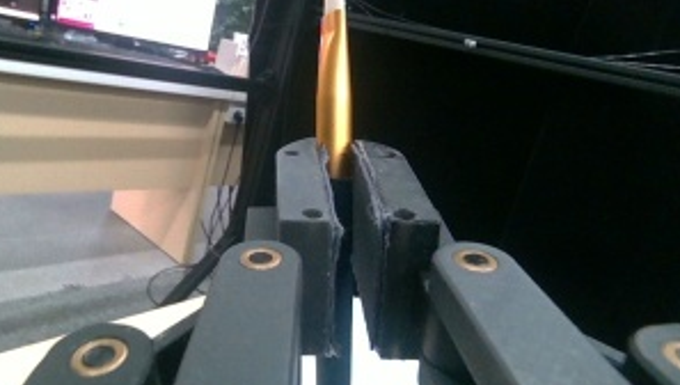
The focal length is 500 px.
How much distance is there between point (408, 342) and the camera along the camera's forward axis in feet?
0.29

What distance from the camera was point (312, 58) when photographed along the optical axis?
4.431ft

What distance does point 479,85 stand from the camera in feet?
3.81

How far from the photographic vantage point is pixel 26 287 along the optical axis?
4.954 ft

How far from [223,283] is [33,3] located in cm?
186.4

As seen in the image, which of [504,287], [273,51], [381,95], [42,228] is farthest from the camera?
[42,228]

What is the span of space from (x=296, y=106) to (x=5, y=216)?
1385mm

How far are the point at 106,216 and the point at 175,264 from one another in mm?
486

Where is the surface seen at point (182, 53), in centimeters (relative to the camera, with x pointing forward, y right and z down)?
(196.2, -64.9, -56.7)

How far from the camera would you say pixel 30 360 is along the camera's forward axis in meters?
0.35

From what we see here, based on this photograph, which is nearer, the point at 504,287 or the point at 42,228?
the point at 504,287

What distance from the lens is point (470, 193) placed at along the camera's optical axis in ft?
3.92

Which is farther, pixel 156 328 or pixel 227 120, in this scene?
pixel 227 120

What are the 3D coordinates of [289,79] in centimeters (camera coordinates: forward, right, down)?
(134.0, -14.0, -30.9)

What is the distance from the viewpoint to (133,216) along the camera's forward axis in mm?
2105

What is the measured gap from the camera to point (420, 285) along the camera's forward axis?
8.5 centimetres

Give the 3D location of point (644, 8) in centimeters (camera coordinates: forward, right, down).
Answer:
(103.0, 59.3, -36.3)

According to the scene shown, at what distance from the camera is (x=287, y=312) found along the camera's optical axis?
0.06 m

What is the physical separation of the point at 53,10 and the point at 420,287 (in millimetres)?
1866

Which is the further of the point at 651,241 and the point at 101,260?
the point at 101,260

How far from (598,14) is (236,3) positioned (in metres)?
1.74

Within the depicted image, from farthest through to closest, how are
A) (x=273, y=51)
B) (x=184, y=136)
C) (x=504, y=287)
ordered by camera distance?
(x=184, y=136) → (x=273, y=51) → (x=504, y=287)

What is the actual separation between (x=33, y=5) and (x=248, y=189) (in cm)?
95.8
